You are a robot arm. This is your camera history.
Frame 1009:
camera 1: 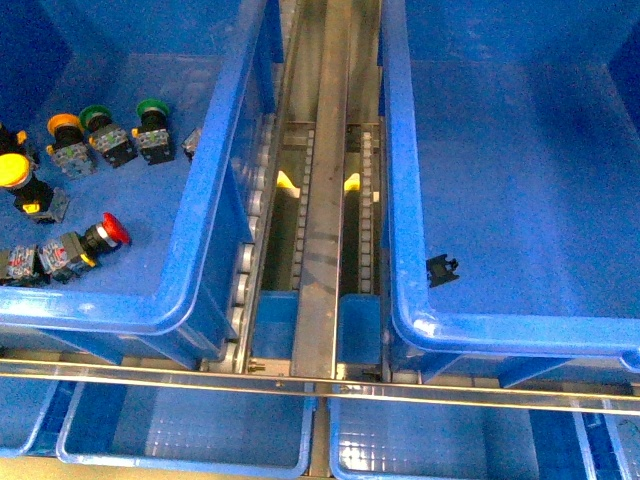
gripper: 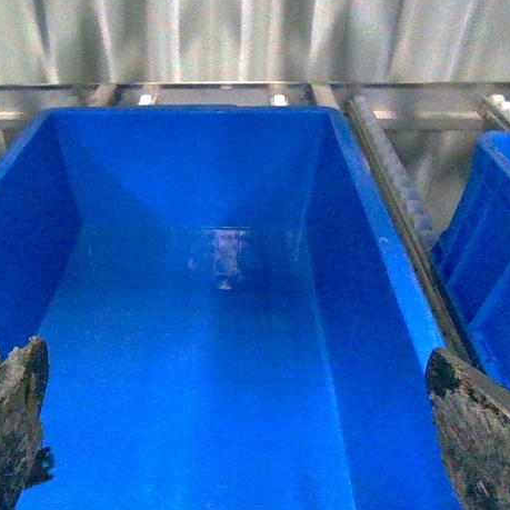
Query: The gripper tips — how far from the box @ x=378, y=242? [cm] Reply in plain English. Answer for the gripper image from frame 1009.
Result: 27.5 centimeters from the fingertips.
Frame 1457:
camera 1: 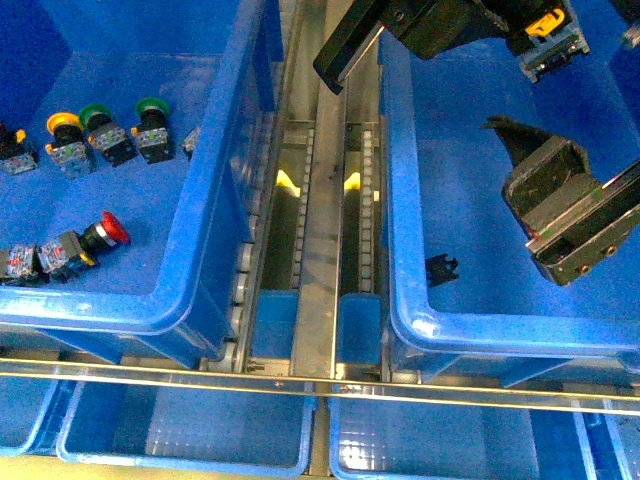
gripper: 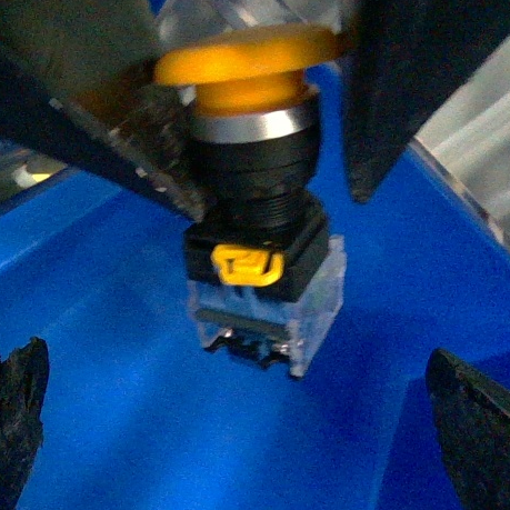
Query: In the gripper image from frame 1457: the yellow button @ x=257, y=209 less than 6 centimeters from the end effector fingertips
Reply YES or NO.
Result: YES.
